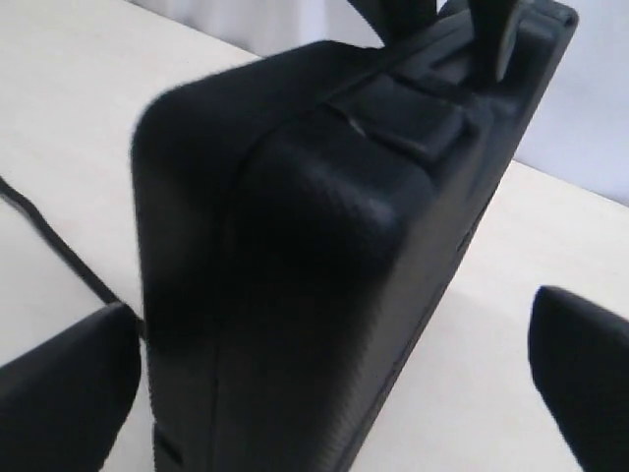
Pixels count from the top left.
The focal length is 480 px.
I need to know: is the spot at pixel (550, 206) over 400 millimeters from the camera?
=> yes
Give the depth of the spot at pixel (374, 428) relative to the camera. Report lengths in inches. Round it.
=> 12 inches
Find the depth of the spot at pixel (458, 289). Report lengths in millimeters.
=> 441 millimeters
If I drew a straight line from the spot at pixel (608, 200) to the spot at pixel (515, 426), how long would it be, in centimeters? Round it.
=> 42 centimeters
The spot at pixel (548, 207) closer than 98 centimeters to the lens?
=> yes
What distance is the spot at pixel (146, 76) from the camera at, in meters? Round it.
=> 0.55 meters
